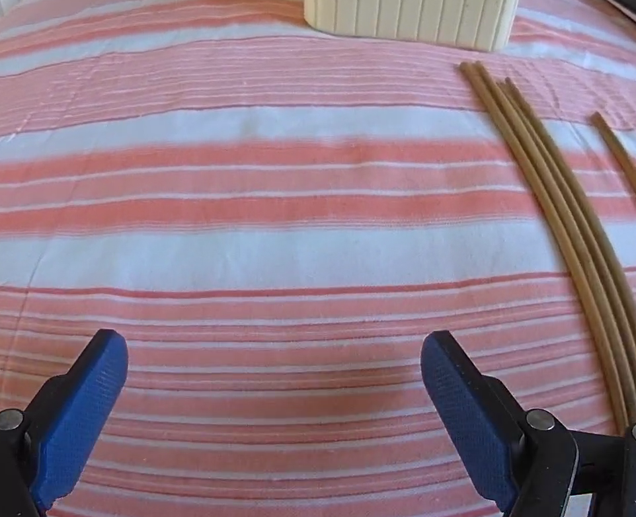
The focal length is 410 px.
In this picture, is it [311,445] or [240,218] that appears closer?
[311,445]

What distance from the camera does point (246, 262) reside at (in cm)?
14.6

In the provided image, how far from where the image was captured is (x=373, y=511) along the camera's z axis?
0.100 m

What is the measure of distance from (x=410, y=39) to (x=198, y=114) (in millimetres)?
165

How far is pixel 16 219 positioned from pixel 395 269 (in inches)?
6.56

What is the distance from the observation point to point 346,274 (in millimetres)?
146

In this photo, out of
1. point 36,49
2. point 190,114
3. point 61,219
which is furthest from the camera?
point 36,49

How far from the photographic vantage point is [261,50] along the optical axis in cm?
23.4

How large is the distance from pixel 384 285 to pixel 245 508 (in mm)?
87

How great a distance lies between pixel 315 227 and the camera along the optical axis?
0.157 m

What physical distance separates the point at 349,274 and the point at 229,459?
7.5 cm

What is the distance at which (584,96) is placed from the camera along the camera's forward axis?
0.781 feet

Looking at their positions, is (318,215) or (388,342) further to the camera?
(318,215)

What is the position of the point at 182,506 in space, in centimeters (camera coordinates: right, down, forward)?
(-3.6, 7.2, 9.6)

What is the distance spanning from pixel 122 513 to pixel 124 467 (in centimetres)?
1.5

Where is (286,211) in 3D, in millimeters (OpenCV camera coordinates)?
(-12, -19, 161)

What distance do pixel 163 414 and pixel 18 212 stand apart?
0.120 metres

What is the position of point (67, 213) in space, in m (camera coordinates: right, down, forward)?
(-0.108, -0.018, 0.153)

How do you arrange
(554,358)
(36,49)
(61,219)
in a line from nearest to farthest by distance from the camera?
(554,358), (61,219), (36,49)

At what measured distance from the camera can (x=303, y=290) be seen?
14.1 centimetres

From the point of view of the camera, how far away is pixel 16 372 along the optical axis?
4.36 inches

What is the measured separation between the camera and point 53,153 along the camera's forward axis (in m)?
0.174
